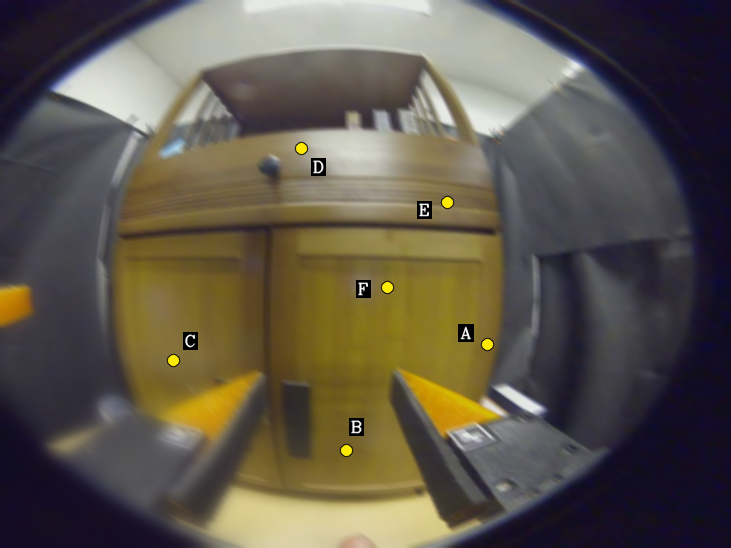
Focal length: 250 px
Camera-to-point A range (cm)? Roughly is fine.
It's roughly 26 centimetres from the lens.
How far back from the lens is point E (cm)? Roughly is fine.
Estimated at 26 centimetres.
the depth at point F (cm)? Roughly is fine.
Approximately 25 centimetres.
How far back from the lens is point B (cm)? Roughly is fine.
Somewhere near 24 centimetres.
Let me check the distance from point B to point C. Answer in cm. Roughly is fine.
27 centimetres or so.
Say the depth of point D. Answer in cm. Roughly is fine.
It's roughly 25 centimetres from the lens.
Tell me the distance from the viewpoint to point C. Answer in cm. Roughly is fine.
Point C sits about 23 centimetres away.
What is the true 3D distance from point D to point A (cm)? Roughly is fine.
It comes to 35 centimetres.
